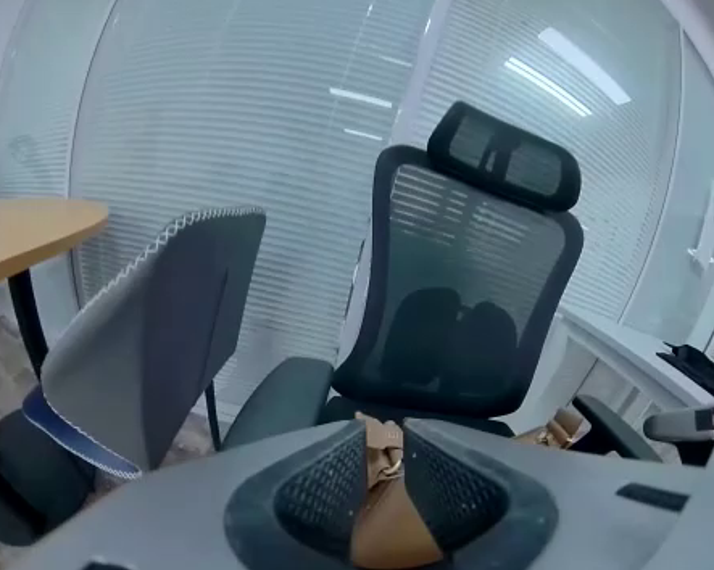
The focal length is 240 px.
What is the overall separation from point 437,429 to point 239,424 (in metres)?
0.214

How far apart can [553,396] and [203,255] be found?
4.048ft

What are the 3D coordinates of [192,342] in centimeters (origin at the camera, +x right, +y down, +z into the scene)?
(-23.6, 7.7, 31.4)

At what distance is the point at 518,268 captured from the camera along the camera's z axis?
47.4cm

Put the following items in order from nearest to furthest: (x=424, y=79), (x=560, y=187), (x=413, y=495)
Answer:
(x=413, y=495)
(x=560, y=187)
(x=424, y=79)

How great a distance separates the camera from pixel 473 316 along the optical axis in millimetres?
477

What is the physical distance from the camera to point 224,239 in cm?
30.4

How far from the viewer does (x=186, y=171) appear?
0.571m

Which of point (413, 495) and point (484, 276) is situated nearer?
point (413, 495)

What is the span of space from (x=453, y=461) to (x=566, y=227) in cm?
64.3

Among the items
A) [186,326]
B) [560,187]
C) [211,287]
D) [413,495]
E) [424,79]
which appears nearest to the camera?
[413,495]

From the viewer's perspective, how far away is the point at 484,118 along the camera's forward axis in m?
0.434

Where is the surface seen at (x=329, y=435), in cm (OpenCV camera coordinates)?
(-1.2, 6.1, 8.9)

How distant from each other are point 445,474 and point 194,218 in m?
0.283

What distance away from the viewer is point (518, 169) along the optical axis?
1.474ft

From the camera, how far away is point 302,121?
0.539 meters

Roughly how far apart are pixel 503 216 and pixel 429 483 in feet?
1.792

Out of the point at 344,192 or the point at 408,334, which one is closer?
the point at 408,334

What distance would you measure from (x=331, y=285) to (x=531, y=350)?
1.744 feet

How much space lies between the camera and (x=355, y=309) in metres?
0.660

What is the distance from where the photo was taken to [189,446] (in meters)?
0.752

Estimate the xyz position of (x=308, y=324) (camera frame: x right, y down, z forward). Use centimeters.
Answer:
(-14.0, 11.3, 69.6)

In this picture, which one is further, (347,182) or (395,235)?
(347,182)
